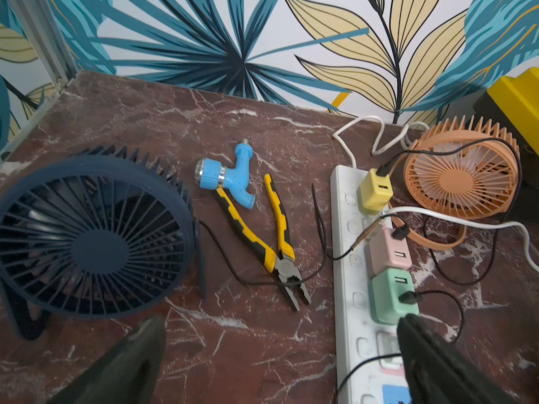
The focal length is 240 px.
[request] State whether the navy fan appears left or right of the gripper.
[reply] Left
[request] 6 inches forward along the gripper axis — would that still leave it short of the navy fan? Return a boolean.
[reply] False
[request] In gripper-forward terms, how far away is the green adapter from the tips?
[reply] 3.9 inches
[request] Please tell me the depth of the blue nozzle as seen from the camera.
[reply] 12.8 inches
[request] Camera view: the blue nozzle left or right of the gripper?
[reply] Left
